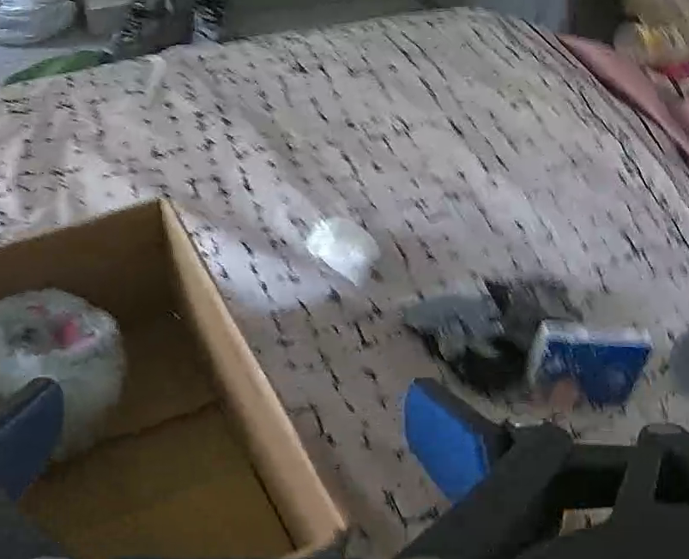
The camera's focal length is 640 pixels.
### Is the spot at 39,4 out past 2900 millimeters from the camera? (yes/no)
no

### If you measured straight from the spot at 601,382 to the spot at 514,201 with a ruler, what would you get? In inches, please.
approx. 7.3 inches

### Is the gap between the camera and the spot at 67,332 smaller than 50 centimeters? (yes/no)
yes

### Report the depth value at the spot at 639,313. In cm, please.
approx. 44.9 centimeters

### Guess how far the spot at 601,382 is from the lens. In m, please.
approx. 0.372 meters

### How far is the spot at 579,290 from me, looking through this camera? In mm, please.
approx. 462 millimeters

